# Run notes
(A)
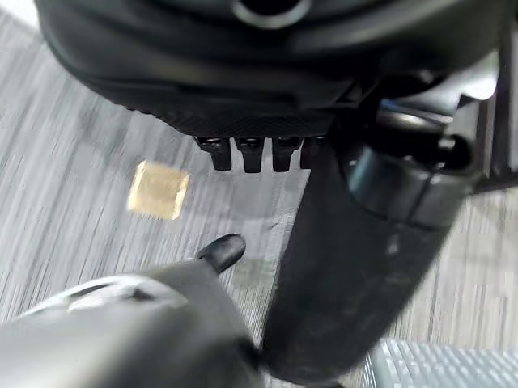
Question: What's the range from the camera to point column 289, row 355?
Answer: 0.084 m

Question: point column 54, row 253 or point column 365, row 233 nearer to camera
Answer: Point column 365, row 233

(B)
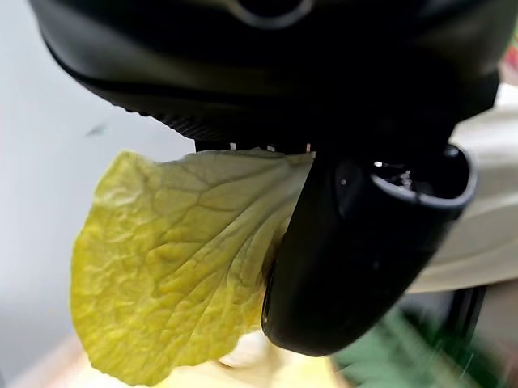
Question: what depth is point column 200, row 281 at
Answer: 0.102 m

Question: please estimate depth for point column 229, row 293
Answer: 0.104 m

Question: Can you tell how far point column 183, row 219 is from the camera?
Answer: 0.098 m

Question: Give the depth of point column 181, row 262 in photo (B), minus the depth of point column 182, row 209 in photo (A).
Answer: -0.475 m

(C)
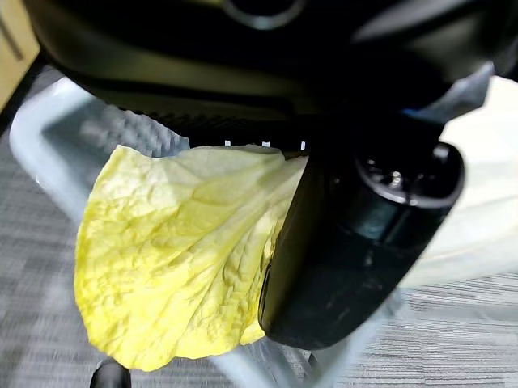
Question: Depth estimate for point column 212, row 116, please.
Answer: 0.063 m

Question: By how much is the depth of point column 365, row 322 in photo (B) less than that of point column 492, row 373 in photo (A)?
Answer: 0.568 m

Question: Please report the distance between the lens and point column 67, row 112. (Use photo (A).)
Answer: 0.559 m

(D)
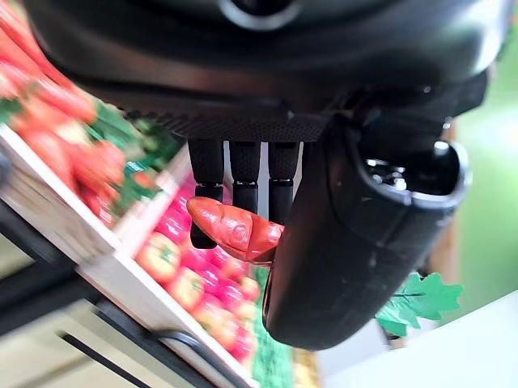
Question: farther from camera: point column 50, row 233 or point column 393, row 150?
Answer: Point column 50, row 233

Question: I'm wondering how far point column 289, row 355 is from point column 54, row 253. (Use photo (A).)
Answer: 0.654 m

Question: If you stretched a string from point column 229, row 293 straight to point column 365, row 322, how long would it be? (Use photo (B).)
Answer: 0.055 m

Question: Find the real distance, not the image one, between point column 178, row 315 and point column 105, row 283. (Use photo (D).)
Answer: 0.110 m

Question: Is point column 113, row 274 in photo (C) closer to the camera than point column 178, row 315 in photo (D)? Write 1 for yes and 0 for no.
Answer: 1

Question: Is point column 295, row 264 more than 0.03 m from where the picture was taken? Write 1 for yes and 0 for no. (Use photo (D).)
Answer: 1

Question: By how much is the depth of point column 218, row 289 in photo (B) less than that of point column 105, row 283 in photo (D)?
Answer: 0.216 m

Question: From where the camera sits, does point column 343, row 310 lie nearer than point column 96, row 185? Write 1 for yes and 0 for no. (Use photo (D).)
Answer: 1

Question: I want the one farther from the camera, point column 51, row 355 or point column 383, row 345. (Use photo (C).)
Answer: Point column 383, row 345

